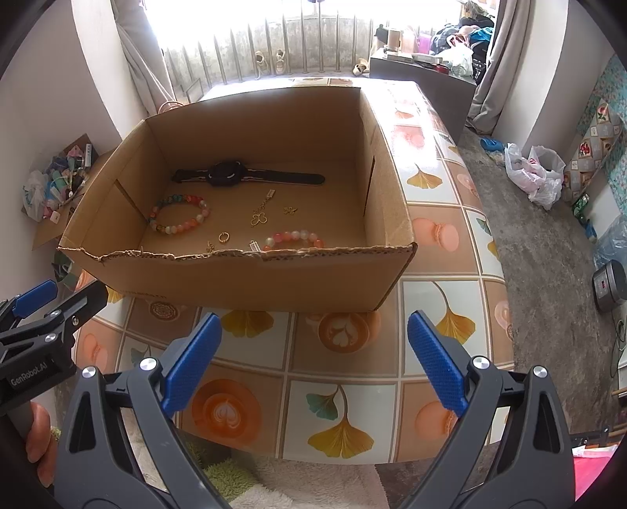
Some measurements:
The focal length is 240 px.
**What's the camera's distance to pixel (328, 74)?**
170.0 cm

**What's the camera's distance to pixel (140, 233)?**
26.0 cm

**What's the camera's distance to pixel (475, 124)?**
114.6 cm

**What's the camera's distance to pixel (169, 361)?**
6.9 cm

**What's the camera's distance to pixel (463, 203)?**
26.8 cm

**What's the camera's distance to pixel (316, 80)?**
50.8 cm

